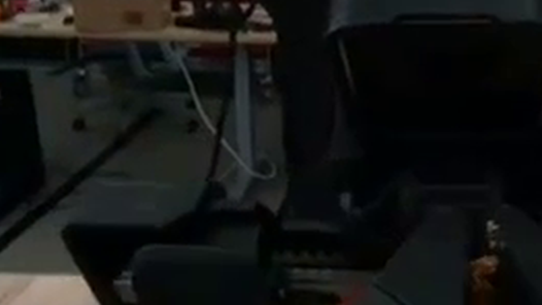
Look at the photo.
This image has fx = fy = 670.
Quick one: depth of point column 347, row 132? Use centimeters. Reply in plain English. Looks like 16.3 centimetres.
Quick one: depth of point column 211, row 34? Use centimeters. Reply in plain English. Looks like 266.4 centimetres.
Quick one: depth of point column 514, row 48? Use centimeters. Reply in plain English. Looks like 13.1 centimetres.
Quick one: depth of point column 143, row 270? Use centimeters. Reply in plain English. Looks like 16.0 centimetres.
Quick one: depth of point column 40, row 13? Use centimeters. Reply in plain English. Looks like 295.5 centimetres.
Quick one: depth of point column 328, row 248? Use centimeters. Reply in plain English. Looks like 17.5 centimetres.
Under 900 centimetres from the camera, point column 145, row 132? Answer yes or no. yes
